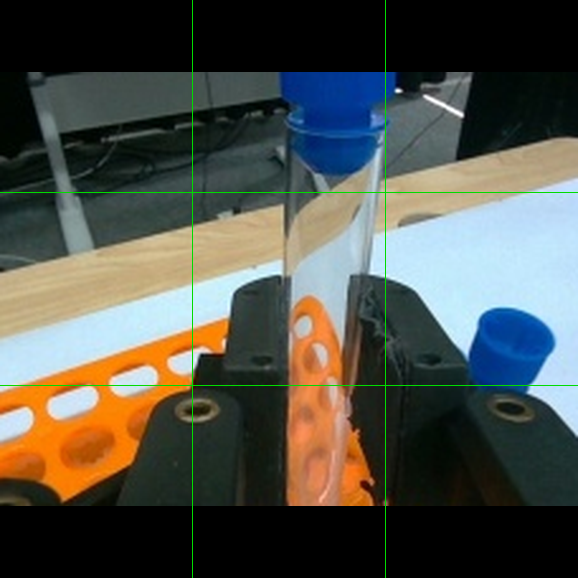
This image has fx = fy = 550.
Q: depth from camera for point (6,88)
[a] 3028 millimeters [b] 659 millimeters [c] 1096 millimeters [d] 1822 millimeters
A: d
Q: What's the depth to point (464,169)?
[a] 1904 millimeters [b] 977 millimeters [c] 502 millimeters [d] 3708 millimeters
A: c
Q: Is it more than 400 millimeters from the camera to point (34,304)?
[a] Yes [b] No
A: b
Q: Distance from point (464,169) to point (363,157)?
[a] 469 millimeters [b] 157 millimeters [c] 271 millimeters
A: a
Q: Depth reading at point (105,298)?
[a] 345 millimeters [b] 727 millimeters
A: a
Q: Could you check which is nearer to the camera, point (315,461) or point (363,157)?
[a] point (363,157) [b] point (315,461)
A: a
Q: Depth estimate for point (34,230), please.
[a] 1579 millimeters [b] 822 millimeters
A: a
